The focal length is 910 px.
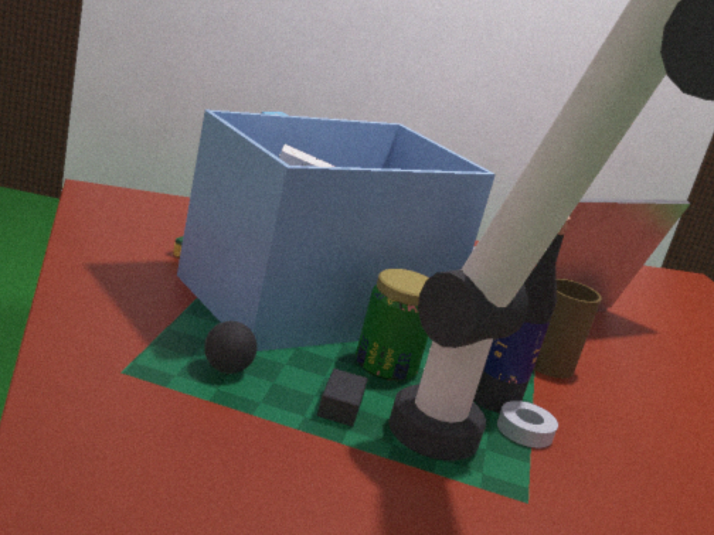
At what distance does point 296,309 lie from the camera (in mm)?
1036

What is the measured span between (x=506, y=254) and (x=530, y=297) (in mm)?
164

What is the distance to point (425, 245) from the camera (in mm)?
1107

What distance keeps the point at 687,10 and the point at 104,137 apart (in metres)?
1.141

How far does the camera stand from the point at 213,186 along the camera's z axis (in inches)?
42.43

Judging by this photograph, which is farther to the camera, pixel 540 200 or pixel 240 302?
pixel 240 302

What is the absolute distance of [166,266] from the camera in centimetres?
118.5

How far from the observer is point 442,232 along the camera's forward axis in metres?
1.114

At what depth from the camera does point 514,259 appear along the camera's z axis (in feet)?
2.718

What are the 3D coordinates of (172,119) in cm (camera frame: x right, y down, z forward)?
(-31.4, -25.1, 154.4)

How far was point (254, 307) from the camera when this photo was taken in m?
1.009

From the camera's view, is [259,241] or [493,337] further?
[259,241]

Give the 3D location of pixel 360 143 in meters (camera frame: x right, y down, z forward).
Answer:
(0.005, -0.167, 1.234)

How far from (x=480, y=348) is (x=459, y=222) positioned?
273 mm

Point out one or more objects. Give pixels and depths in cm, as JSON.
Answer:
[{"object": "mug", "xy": [567, 329], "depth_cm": 112.4}, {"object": "block", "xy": [342, 397], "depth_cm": 92.4}, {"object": "jar", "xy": [393, 327], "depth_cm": 100.8}]

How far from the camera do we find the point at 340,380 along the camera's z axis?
95.6 cm

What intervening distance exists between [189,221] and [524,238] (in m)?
0.480
